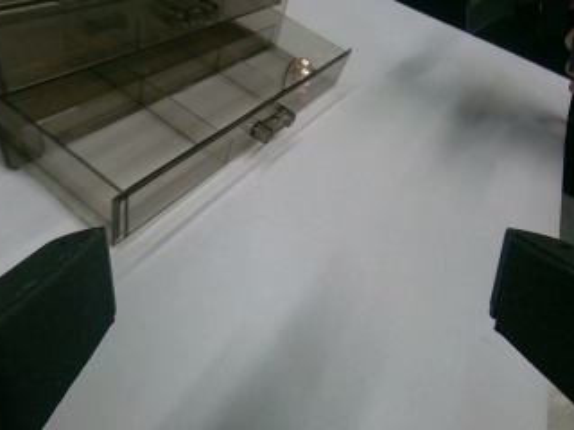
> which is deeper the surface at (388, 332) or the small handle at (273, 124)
small handle at (273, 124)
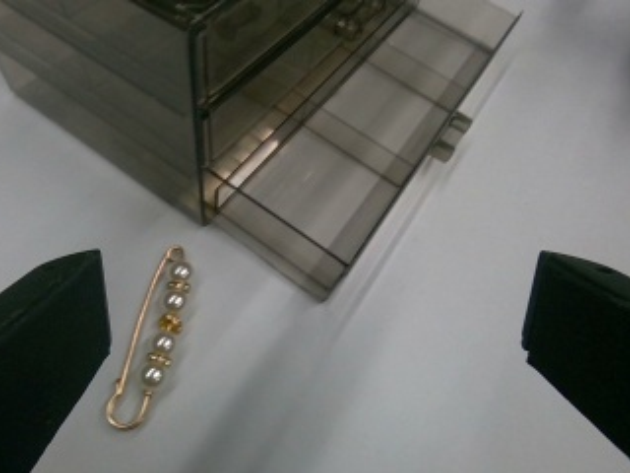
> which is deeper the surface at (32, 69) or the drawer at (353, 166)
drawer at (353, 166)
